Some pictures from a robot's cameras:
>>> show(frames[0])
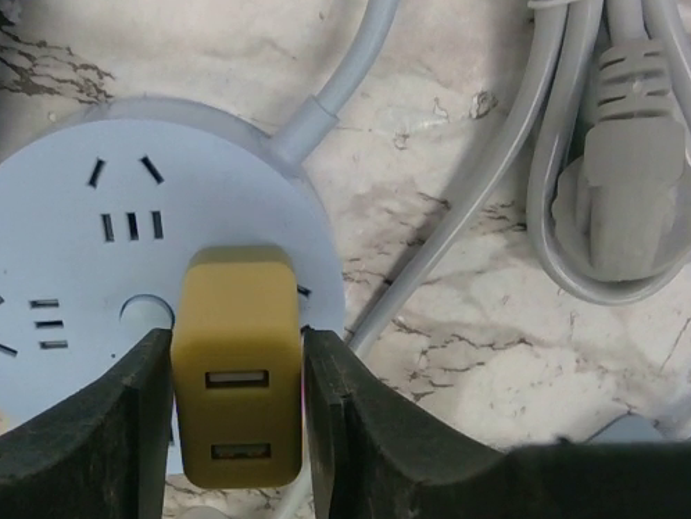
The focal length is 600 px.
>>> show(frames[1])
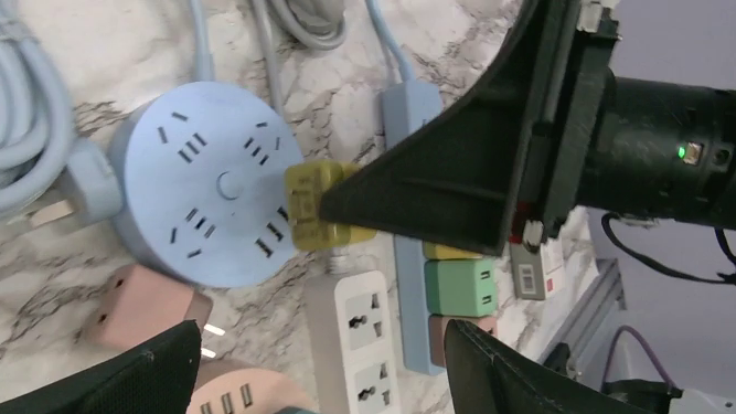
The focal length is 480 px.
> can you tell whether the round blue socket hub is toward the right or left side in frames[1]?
left
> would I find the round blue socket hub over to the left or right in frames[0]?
left
